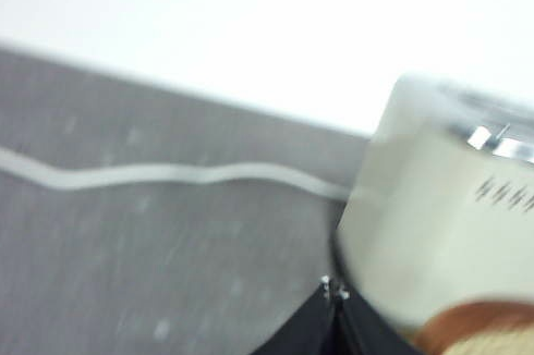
Query: What offset, measured in the gripper's frame, separates the fingertips from the bread at pixel column 495, row 344?
Result: right: 3 inches, down: 3 inches and forward: 3 inches
